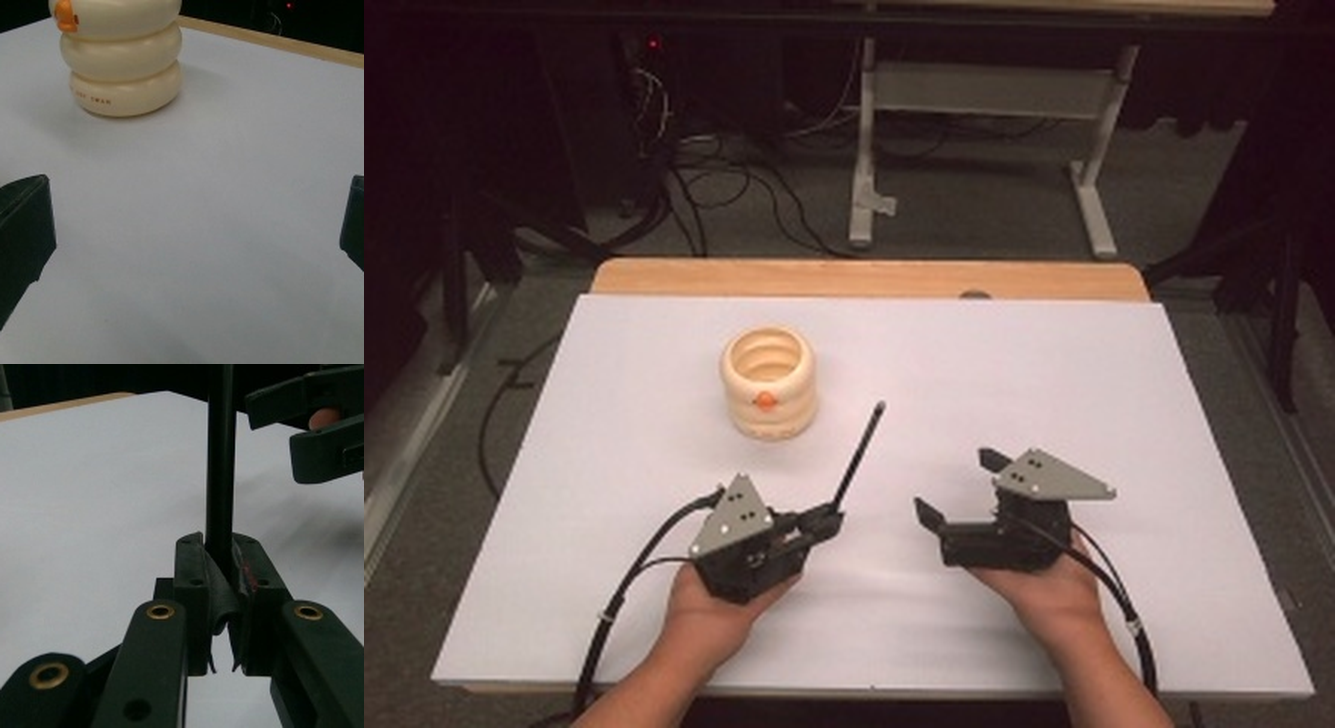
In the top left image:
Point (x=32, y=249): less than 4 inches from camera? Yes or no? yes
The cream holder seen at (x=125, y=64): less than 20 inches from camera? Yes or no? yes
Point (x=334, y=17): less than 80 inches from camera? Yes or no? yes
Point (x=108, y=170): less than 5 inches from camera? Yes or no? no
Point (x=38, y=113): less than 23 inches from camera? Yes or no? yes
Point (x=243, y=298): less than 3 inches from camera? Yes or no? no
